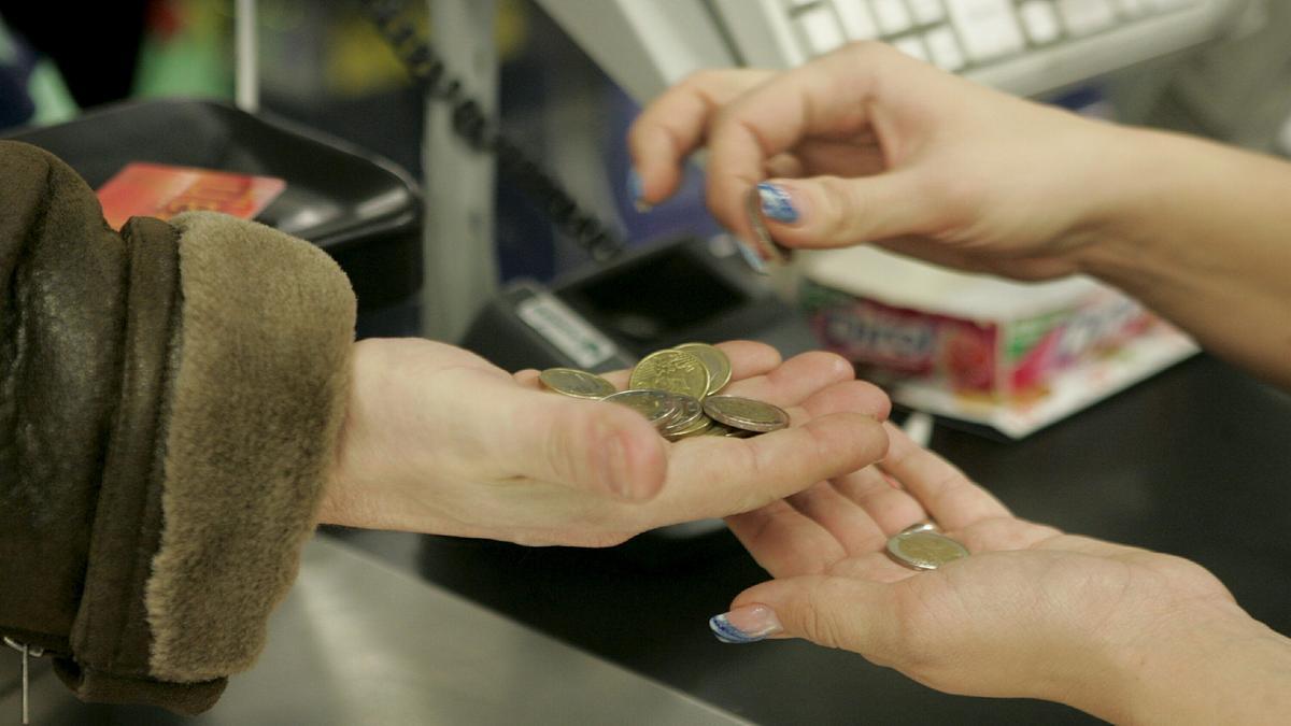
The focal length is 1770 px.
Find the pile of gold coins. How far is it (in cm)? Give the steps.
Pixel: (678, 394)
Edge pixels: (543, 371), (786, 415)
Size in the image = √((786 - 543)² + (415 - 371)²) = 247 px
True size ≈ 7.9 cm
Distance = focal length × true size / size in the image = 1770 × 7.9 / 247 = 56.6 cm
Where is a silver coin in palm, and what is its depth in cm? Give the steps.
Pixel: (924, 550)
Edge pixels: (887, 546), (967, 552)
Size in the image = √((967 - 887)² + (552 - 546)²) = 80 px
True size ≈ 2.5 cm
Distance = focal length × true size / size in the image = 1770 × 2.5 / 80 = 55.3 cm
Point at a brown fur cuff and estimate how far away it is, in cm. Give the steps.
Pixel: (241, 437)
Edge pixels: (207, 677), (272, 231)
Size in the image = √((272 - 207)² + (677 - 231)²) = 451 px
True size ≈ 12.4 cm
Distance = focal length × true size / size in the image = 1770 × 12.4 / 451 = 48.7 cm
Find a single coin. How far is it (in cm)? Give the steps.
Pixel: (671, 373)
Edge pixels: (633, 370), (708, 376)
Size in the image = √((708 - 633)² + (376 - 370)²) = 75 px
True size ≈ 2.6 cm
Distance = focal length × true size / size in the image = 1770 × 2.6 / 75 = 61.4 cm
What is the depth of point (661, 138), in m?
0.679
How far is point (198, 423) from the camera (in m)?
0.473
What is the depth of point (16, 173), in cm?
47.9
